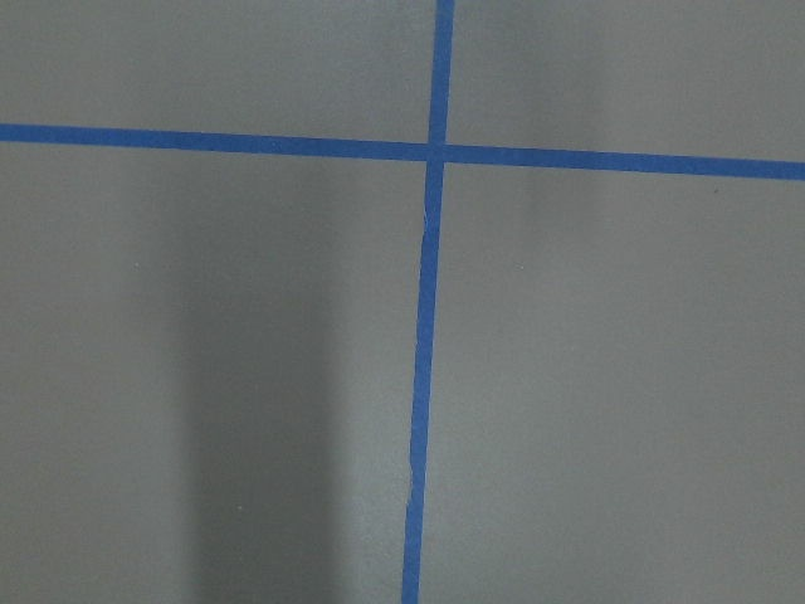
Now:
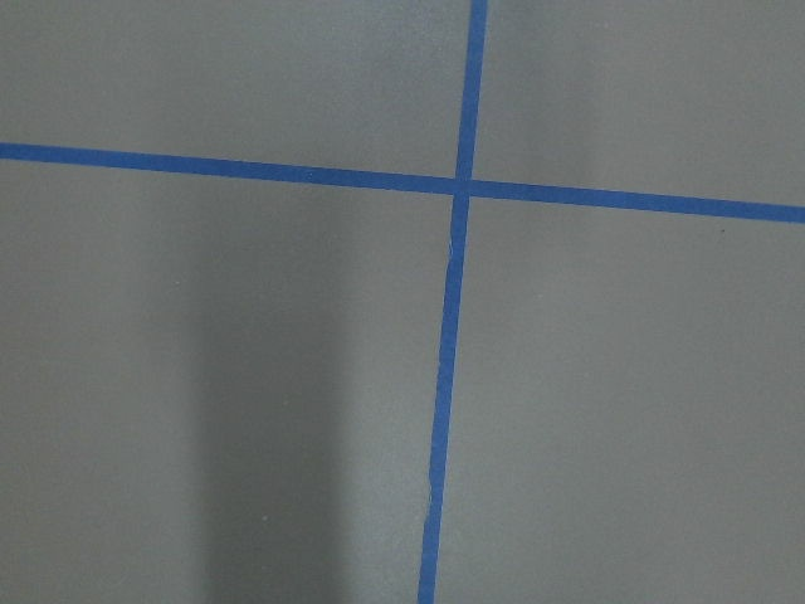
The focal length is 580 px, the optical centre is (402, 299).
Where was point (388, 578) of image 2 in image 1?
[370, 565]
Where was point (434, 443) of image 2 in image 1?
[414, 425]
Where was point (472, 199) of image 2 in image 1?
[446, 165]
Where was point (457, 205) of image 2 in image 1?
[430, 173]
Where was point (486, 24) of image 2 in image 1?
out of view
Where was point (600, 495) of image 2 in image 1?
[591, 475]
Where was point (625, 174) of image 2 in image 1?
[611, 133]
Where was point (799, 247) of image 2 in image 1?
[801, 206]
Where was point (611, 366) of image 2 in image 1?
[600, 340]
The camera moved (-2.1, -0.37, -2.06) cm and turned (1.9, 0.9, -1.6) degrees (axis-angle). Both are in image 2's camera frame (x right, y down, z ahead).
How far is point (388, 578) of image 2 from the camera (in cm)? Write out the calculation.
Match in image 1: (370, 565)
Lens distortion: small
With the camera's turn undone = (370, 565) rotated by (-1.9, -0.9, 1.6) degrees = (352, 588)
Parallax in x = 352 − 388 = -36 px
Pixels from centre = 352 − 402 = -50 px
Depth = (focal length × move right − pixels from centre × move ahead) / parallax = (580 × (-2.1) − (-50) × (-2.06)) / (-36) = (-1218 − 103) / (-36) = -1321 / (-36) = 36.7 cm
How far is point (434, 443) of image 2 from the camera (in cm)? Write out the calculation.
Match in image 1: (414, 425)
Lens distortion: small
With the camera's turn undone = (414, 425) rotated by (-1.9, -0.9, 1.6) degrees = (401, 445)
Parallax in x = 401 − 434 = -33 px
Pixels from centre = 401 − 402 = -1 px
Depth = (focal length × move right − pixels from centre × move ahead) / parallax = (580 × (-2.1) − (-1) × (-2.06)) / (-33) = (-1218 − 2.06) / (-33) = -1220.06 / (-33) = 37.0 cm
